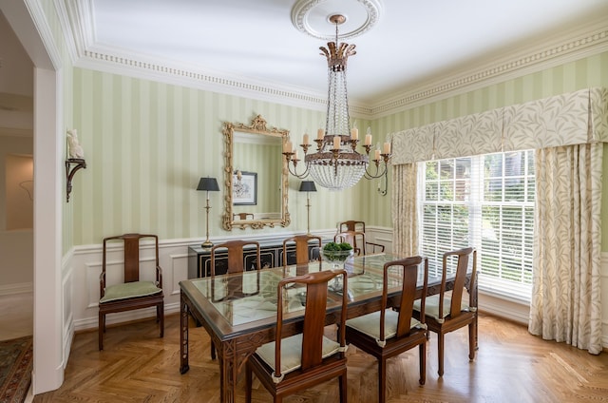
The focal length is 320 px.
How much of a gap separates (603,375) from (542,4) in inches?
117

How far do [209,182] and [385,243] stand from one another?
9.38 ft

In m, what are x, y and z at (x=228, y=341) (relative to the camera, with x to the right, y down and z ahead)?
(-0.39, 0.72, 1.63)

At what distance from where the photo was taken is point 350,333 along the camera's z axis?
2.39m

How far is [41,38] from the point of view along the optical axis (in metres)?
1.83

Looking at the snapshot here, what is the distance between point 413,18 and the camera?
8.87 feet

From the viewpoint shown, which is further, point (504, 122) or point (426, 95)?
point (426, 95)

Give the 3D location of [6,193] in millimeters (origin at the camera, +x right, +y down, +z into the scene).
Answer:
(-4191, -114, 4453)

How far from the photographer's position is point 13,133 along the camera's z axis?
4402 millimetres

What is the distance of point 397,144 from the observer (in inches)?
183

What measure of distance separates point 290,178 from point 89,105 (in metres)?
2.46

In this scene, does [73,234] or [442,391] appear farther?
[73,234]

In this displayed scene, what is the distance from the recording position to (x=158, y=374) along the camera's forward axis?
2500mm

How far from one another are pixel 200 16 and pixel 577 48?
3445mm

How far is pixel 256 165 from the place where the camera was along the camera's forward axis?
4.23 m

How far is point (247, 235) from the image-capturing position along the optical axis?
13.6 ft

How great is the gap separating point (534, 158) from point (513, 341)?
1.84m

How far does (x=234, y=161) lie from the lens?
4.05 metres

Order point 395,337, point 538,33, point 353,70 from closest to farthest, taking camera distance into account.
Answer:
point 395,337 < point 538,33 < point 353,70

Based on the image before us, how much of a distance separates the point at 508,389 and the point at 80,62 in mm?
4759

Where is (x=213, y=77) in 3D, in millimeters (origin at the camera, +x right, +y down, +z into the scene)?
(-1106, -1511, 3857)

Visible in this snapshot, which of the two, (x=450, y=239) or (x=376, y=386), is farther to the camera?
(x=450, y=239)

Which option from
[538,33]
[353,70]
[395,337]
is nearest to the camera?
[395,337]
